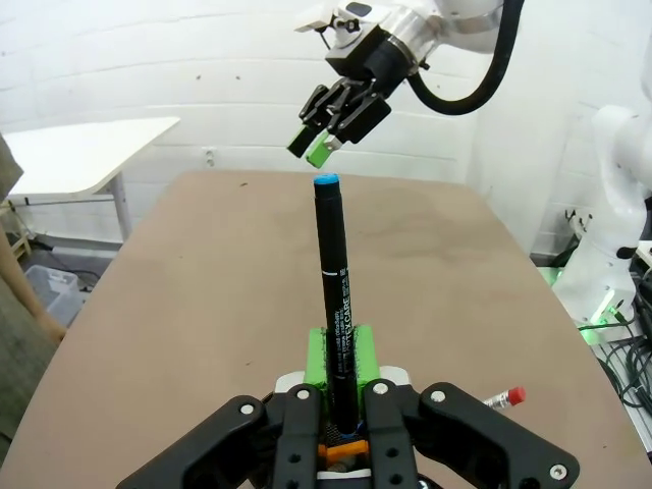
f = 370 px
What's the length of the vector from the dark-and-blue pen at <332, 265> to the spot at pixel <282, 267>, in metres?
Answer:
0.325 m
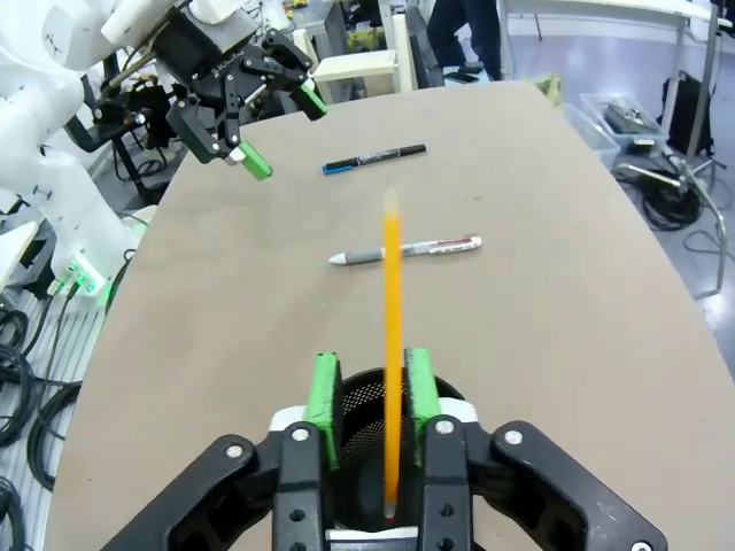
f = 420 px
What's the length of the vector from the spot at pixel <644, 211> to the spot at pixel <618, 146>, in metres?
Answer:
0.346 m
